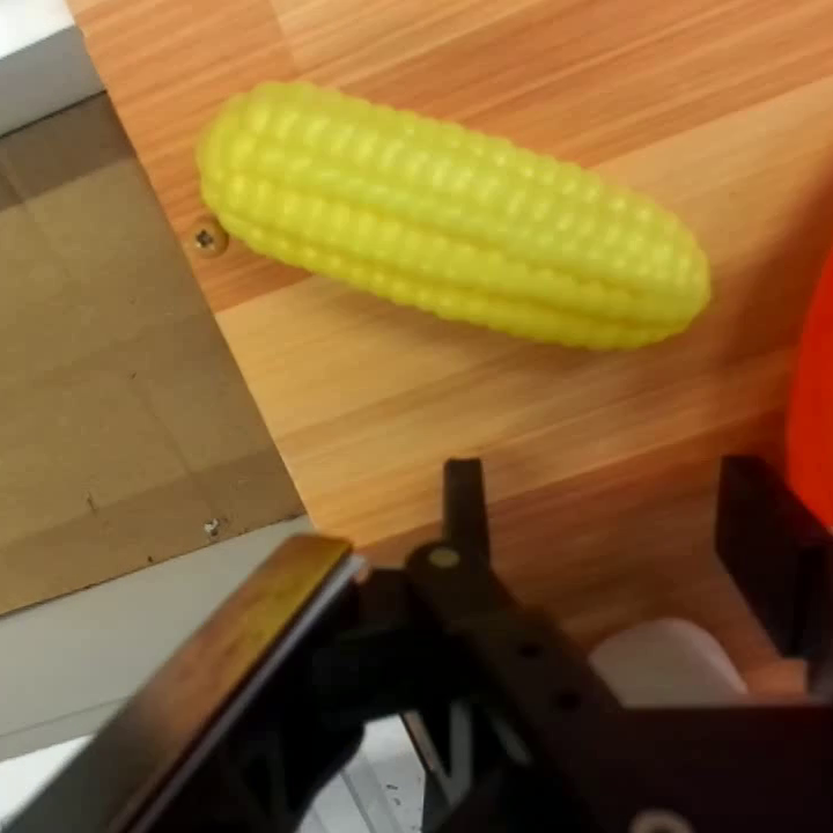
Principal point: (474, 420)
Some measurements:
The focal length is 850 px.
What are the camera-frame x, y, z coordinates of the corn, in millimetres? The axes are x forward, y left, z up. (138, 16, 36)
